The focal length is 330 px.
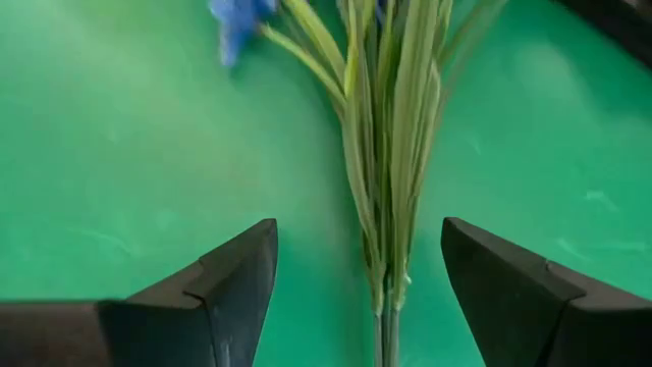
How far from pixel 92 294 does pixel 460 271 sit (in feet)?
0.404

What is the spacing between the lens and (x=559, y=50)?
136mm

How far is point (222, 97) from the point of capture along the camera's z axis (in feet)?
0.445

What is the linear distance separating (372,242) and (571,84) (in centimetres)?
10.8

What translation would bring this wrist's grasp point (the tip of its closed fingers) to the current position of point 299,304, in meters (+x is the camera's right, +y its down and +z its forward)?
(-0.020, 0.026, 0.010)

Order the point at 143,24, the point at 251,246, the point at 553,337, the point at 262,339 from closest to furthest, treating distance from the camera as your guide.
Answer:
1. the point at 553,337
2. the point at 251,246
3. the point at 262,339
4. the point at 143,24

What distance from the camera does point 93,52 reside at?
13.6 cm

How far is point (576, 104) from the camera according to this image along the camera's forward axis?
0.135 meters

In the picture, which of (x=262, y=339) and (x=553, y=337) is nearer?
(x=553, y=337)

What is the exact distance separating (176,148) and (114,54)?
0.165 feet

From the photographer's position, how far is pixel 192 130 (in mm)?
131

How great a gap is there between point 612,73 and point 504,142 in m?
0.055

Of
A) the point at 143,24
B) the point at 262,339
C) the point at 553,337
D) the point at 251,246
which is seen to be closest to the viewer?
the point at 553,337

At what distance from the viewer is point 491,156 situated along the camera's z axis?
0.433 feet

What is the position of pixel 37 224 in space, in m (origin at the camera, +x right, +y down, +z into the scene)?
(-0.104, 0.016, 0.118)

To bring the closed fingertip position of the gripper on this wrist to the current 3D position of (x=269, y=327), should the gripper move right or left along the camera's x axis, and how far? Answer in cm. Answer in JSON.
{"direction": "left", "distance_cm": 3.0}

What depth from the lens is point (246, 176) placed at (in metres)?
0.129

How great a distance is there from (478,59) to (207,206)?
0.409 ft

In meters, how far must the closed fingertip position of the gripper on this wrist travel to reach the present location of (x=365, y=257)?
0.018

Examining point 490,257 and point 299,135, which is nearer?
point 490,257

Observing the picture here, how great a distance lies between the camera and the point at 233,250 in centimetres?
8.1

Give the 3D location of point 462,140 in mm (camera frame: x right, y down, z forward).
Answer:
(56, -17, 133)

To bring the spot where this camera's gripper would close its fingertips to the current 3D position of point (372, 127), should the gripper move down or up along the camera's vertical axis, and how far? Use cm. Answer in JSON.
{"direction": "up", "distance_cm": 3.8}

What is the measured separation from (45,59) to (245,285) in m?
0.134

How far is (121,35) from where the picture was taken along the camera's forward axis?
0.139 meters

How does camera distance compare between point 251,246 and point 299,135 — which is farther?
point 299,135

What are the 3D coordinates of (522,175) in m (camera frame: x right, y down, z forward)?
(0.079, -0.002, 0.131)
